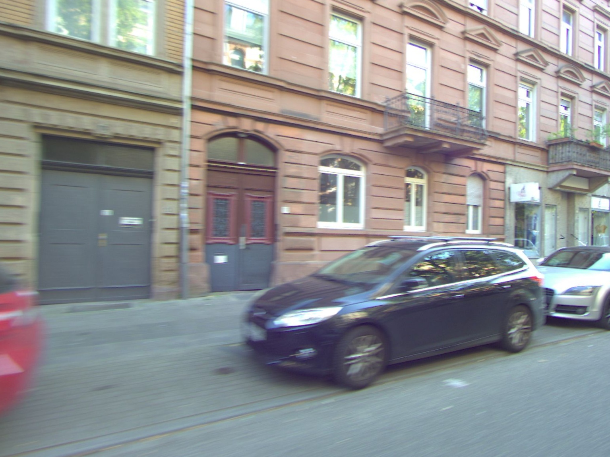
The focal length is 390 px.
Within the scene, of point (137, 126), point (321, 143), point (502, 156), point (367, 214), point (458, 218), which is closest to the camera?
point (137, 126)

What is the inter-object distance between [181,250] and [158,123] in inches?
100

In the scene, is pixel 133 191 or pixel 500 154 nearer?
pixel 133 191

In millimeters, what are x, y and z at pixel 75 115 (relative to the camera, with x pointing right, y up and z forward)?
(-4231, 2011, 7470)

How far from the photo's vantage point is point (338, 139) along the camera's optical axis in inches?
409

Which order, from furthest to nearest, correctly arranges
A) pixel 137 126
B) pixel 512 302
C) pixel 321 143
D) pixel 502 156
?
pixel 502 156
pixel 321 143
pixel 137 126
pixel 512 302

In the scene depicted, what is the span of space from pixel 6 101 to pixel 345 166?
802 centimetres

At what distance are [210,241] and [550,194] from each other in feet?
44.2

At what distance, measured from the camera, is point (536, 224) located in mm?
14712

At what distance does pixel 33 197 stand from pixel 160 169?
224 cm

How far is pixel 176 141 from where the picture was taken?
8431 mm

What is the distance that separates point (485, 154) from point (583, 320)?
298 inches

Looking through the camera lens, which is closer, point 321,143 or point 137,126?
point 137,126

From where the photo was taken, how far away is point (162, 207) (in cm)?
814

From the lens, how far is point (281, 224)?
957 cm

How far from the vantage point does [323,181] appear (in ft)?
43.1

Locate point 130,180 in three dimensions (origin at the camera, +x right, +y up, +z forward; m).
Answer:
(-3.56, 0.95, 8.22)

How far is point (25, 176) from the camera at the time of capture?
7.24 m

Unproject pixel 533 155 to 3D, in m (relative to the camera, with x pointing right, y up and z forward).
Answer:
(8.73, 2.71, 14.52)

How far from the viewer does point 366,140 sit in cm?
1081

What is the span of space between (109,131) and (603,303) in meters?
9.46

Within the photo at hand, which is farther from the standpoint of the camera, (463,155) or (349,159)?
(463,155)

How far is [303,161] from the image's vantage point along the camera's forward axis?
9.90 meters
